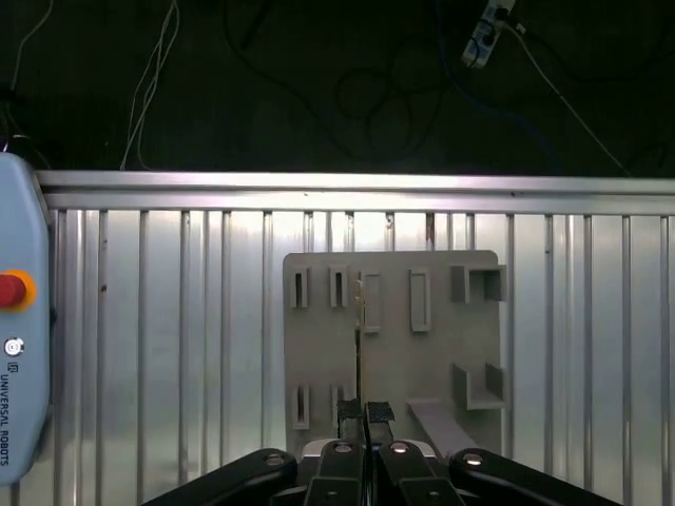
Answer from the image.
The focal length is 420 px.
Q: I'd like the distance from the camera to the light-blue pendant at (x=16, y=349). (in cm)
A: ~36.3 cm
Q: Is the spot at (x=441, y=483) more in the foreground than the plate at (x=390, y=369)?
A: Yes
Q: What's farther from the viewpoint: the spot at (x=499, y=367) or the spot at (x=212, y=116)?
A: The spot at (x=212, y=116)
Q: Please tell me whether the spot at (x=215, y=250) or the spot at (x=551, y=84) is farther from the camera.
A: The spot at (x=551, y=84)
